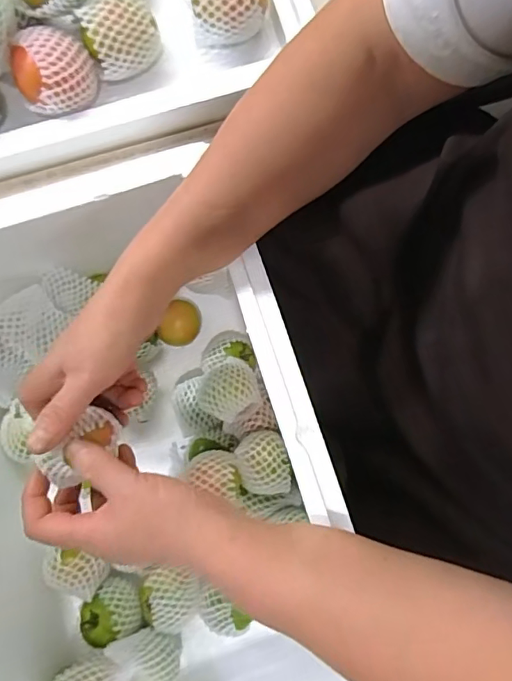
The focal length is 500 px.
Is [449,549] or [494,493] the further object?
[449,549]

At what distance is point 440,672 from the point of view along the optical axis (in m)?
0.277

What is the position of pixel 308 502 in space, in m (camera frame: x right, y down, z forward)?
(0.039, 0.112, 0.364)

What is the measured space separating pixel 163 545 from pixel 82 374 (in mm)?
123

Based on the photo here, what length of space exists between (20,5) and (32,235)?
0.580 ft

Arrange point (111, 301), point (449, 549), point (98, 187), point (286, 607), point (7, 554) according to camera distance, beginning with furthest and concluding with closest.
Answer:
point (7, 554) → point (449, 549) → point (98, 187) → point (111, 301) → point (286, 607)

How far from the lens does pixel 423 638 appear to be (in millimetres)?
286

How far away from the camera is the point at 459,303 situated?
0.347 meters

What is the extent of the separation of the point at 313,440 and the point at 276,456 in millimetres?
104

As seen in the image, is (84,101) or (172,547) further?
(84,101)

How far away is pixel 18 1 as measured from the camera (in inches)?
15.21

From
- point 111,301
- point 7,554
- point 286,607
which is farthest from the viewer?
point 7,554

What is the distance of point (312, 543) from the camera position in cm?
33.1

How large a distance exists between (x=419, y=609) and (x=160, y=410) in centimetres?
34.3

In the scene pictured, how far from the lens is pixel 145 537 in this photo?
1.110 ft

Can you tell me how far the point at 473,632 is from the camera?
0.918 ft

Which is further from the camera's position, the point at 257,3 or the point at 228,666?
the point at 228,666

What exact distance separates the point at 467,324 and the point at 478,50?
174 mm

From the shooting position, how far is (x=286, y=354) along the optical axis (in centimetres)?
38.4

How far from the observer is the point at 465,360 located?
0.356 m

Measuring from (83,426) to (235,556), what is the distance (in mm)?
144

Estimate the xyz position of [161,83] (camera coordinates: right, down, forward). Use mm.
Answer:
(-78, -220, 418)

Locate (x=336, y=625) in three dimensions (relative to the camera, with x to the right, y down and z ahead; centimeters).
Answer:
(4.8, 16.1, 29.9)
